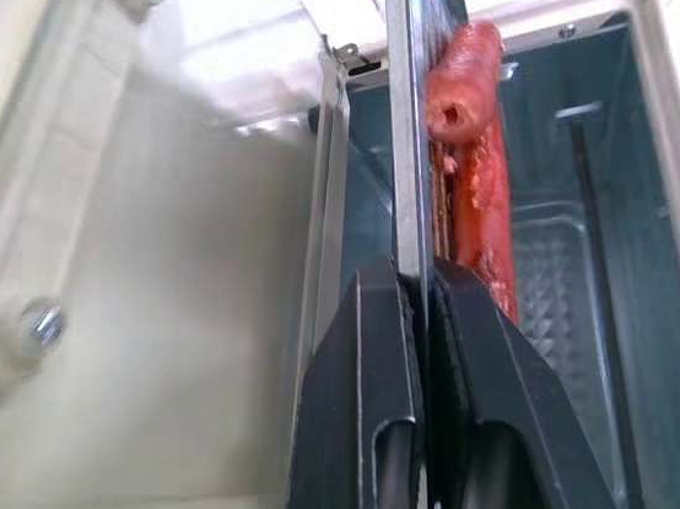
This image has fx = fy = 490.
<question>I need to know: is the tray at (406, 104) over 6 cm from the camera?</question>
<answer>Yes</answer>
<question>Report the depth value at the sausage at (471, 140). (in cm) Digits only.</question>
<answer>11.6</answer>
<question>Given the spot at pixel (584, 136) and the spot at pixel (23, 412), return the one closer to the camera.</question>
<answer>spot at pixel (23, 412)</answer>
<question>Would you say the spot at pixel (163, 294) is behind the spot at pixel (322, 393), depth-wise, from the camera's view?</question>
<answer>Yes</answer>
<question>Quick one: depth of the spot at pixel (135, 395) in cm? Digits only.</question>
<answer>17.7</answer>
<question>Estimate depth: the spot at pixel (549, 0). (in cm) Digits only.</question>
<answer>22.0</answer>
